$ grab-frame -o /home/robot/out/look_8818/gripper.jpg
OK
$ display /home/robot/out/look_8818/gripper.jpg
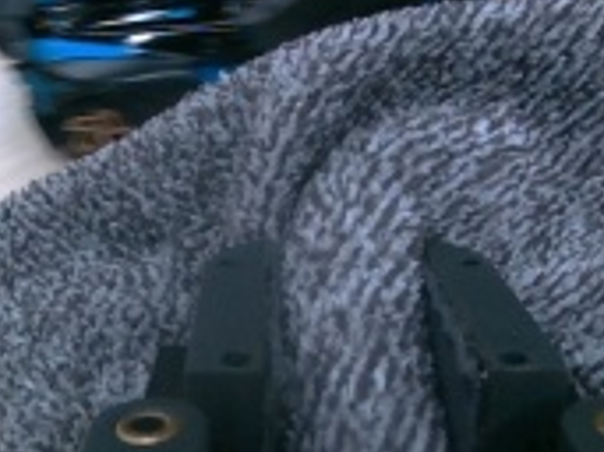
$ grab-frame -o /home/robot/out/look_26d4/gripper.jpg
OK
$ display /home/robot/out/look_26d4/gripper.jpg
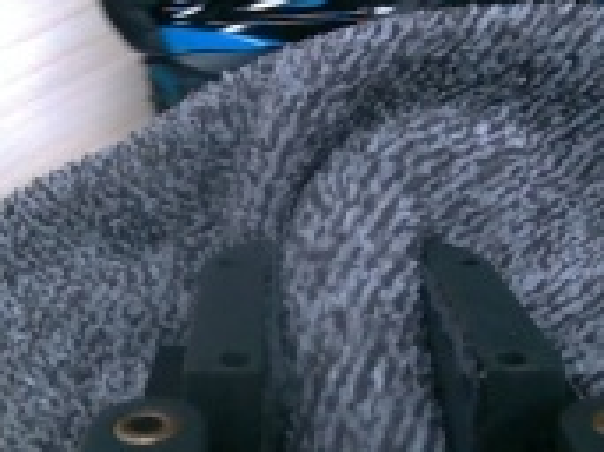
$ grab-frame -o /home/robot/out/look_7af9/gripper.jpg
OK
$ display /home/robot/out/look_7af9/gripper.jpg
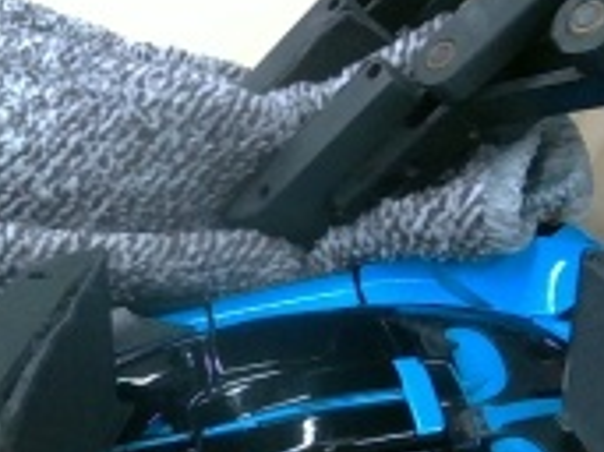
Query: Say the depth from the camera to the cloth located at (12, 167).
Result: Somewhere near 4.8 inches.
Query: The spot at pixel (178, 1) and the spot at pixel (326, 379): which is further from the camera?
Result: It's the spot at pixel (178, 1).
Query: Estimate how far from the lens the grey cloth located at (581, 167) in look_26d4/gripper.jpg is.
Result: Looks like 3.8 inches.
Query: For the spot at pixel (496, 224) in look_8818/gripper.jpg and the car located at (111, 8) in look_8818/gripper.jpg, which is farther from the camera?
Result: The car located at (111, 8) in look_8818/gripper.jpg is more distant.
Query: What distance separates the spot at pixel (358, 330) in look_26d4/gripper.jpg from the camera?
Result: 3.3 inches.
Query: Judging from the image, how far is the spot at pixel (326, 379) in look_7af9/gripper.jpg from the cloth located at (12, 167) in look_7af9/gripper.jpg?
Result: approx 2.5 inches
